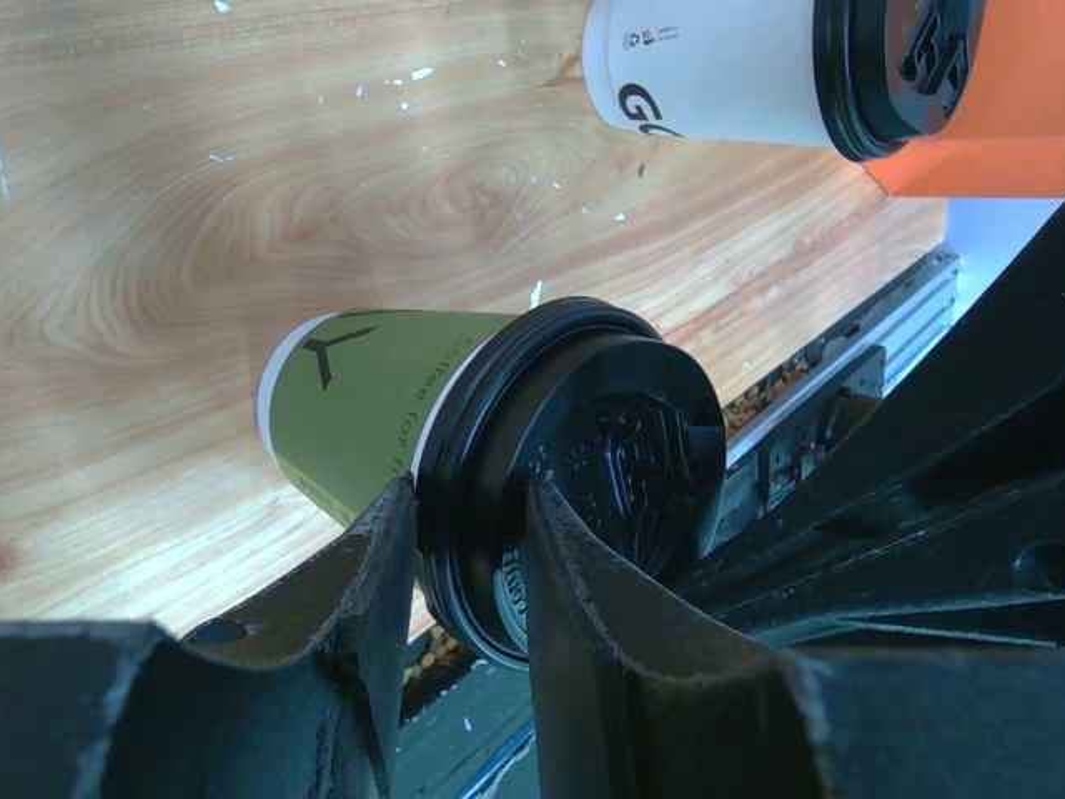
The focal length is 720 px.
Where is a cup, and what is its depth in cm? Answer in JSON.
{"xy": [832, 74], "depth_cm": 21.7}
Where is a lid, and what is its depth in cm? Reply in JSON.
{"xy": [896, 45], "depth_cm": 21.5}
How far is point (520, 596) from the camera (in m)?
0.151
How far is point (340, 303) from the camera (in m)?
0.242
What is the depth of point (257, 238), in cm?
21.7
